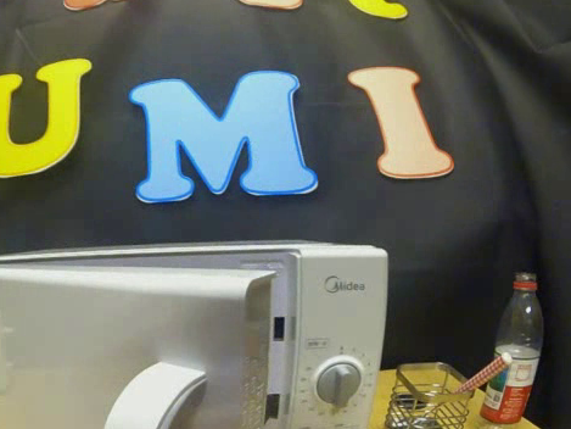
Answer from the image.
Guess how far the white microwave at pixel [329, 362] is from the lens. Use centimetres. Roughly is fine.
29 cm

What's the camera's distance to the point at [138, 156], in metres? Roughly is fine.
0.74 m

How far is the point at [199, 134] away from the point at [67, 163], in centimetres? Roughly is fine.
27 cm

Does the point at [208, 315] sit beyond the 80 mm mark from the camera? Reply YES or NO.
YES

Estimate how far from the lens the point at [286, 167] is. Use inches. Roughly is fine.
30 in

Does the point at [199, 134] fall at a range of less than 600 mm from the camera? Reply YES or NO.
NO

